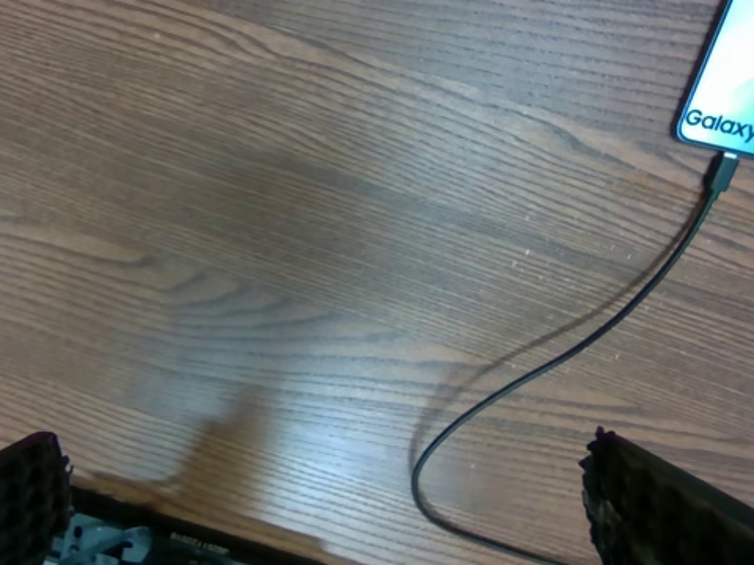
You point straight at the phone near x=748, y=107 after moving 255 millimeters right and 35 millimeters up.
